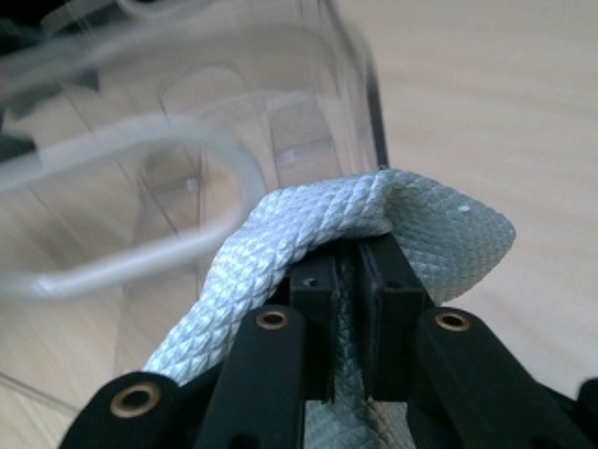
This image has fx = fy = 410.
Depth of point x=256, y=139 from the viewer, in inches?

12.4 inches

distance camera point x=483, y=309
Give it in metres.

0.178 metres

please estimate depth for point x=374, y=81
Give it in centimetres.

32.9 centimetres

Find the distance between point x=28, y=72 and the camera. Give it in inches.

8.7 inches

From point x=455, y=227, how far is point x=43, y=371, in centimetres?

22.7 centimetres

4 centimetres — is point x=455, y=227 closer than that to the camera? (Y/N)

N

